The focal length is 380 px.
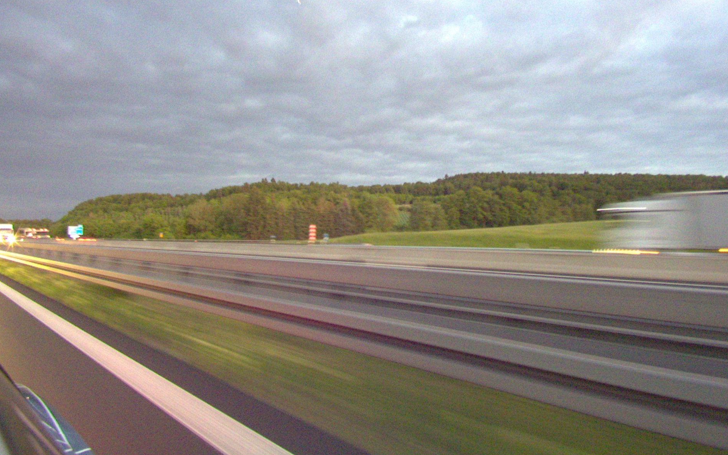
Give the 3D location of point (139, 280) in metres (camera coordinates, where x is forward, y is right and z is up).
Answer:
(15.31, -9.00, -2.07)

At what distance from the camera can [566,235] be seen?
5986 centimetres

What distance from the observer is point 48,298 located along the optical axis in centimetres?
901

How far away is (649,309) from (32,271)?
1844 centimetres

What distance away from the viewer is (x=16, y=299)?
875 centimetres

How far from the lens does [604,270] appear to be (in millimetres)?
15445

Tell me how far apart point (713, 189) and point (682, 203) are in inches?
54.7

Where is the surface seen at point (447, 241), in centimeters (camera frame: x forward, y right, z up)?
(6706, 1444, -231)

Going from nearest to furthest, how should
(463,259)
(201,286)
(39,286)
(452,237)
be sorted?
(39,286)
(201,286)
(463,259)
(452,237)

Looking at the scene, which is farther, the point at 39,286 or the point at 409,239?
the point at 409,239

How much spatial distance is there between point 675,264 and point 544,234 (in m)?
56.4

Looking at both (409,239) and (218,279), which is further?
(409,239)

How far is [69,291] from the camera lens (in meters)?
9.25

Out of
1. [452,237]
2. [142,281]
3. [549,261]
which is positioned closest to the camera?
[142,281]

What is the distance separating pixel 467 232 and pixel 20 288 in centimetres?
7223

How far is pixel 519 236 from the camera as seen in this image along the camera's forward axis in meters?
61.8

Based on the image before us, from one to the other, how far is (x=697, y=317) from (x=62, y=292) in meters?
11.4

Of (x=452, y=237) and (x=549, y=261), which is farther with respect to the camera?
(x=452, y=237)

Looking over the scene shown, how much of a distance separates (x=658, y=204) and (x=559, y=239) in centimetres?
3849

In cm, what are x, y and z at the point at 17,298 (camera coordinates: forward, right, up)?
(887, -811, -162)

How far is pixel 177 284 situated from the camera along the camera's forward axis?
13.7 meters

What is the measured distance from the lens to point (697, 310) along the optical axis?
2044 mm

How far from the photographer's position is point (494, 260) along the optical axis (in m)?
18.4
